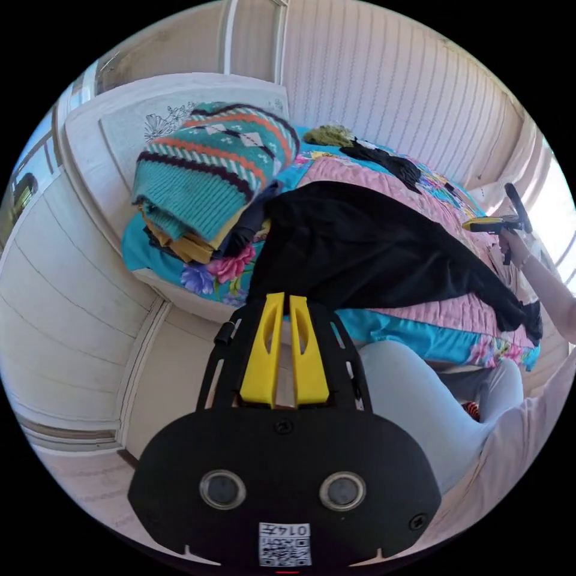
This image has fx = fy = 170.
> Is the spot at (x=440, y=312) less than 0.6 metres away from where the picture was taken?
Yes.
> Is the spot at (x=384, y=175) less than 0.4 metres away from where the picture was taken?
No.
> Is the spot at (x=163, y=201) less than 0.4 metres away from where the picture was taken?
Yes.
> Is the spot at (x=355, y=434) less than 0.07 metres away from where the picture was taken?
Yes.
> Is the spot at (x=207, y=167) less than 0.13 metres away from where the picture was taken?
No.
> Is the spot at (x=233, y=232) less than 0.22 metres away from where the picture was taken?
No.
